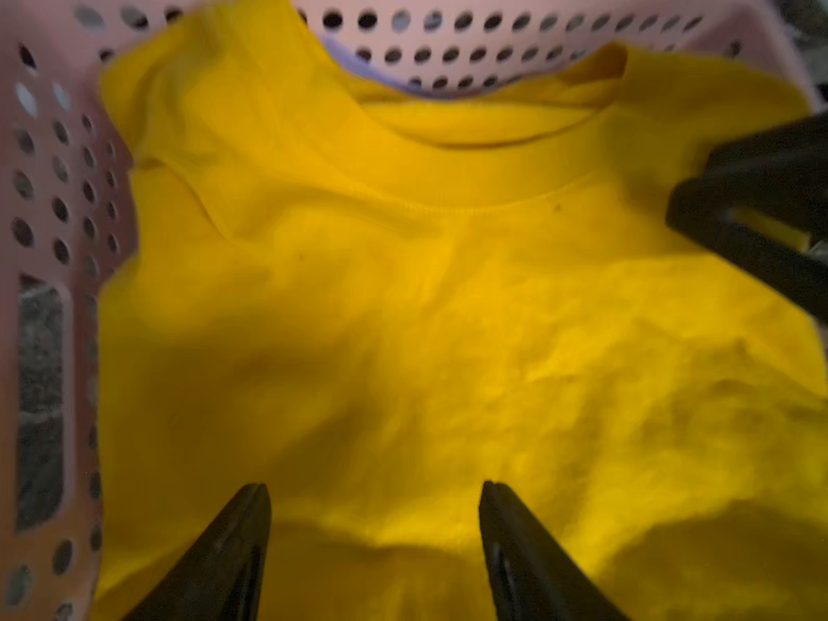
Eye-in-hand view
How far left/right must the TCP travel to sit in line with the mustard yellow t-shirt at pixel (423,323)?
1.9 centimeters right or so.
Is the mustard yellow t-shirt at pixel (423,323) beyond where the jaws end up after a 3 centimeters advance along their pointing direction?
Yes.
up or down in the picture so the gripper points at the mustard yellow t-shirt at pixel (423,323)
The answer is up.
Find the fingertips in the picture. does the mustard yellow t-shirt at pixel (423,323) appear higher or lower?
The mustard yellow t-shirt at pixel (423,323) is higher in the picture.
